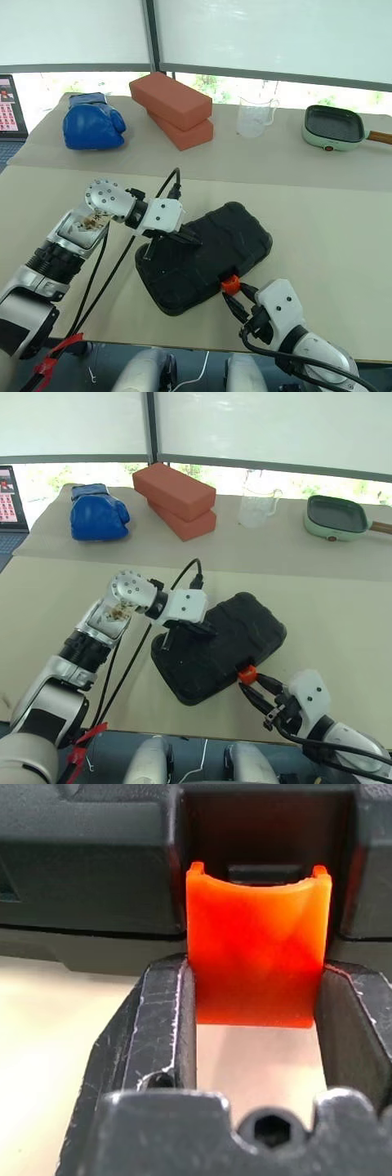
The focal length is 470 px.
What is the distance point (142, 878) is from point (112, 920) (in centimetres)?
1.9

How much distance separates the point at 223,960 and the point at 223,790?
34 mm

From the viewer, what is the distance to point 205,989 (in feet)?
0.34

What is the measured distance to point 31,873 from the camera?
106mm

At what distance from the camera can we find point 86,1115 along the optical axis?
0.209ft

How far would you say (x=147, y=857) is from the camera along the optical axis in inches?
3.75

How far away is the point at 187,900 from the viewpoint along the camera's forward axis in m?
0.09

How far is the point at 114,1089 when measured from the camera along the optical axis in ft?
0.21

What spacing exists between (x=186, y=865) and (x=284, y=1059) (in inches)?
2.10

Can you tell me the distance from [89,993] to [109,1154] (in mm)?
93

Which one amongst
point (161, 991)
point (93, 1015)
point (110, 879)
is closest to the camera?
point (161, 991)

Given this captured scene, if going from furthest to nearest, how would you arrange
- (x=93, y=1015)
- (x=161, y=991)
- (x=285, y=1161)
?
(x=93, y=1015) > (x=161, y=991) > (x=285, y=1161)

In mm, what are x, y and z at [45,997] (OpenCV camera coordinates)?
(-44, 5, 143)

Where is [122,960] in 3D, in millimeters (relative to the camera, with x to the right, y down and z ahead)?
(-20, -6, 136)

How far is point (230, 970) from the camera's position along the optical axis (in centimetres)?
9.8

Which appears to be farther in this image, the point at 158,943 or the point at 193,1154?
the point at 158,943

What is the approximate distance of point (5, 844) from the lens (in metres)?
0.10

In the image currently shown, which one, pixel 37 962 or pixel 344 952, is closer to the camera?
pixel 344 952

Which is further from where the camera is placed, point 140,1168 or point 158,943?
point 158,943

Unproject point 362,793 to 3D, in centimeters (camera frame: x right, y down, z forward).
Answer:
(3.2, -3.5, 8.6)

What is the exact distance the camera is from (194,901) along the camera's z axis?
90 millimetres
